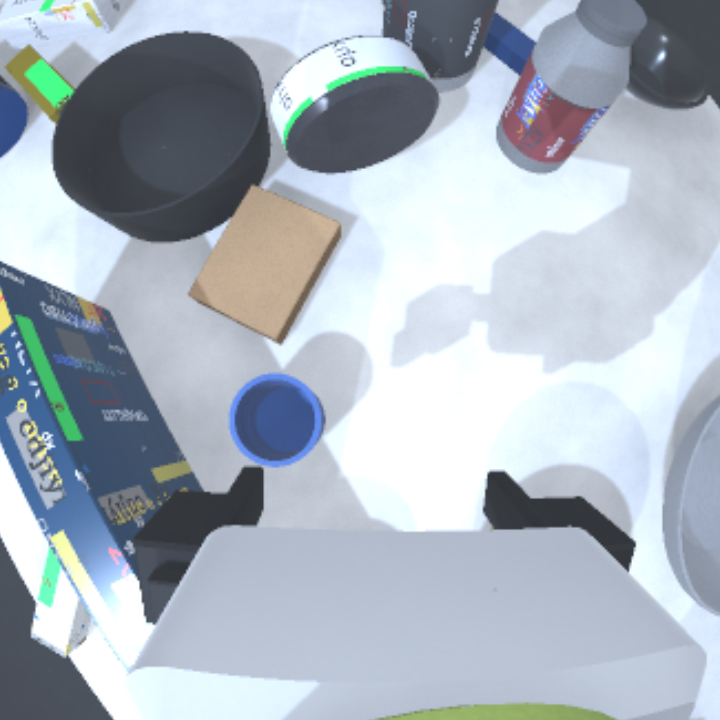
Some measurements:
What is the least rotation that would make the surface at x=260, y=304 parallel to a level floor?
0 deg.
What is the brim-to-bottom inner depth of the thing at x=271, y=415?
4.7 centimetres.
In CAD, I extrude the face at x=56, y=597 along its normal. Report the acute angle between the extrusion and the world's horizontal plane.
90 deg.
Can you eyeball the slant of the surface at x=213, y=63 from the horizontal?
86 deg.
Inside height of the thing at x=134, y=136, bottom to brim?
4.8 centimetres.
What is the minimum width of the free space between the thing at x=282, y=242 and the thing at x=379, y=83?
1.9 centimetres.
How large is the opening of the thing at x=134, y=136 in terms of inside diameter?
12.2 centimetres.
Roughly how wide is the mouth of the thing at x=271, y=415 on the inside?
3.6 centimetres.
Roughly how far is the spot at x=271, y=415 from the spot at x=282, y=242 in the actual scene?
9.2 centimetres.
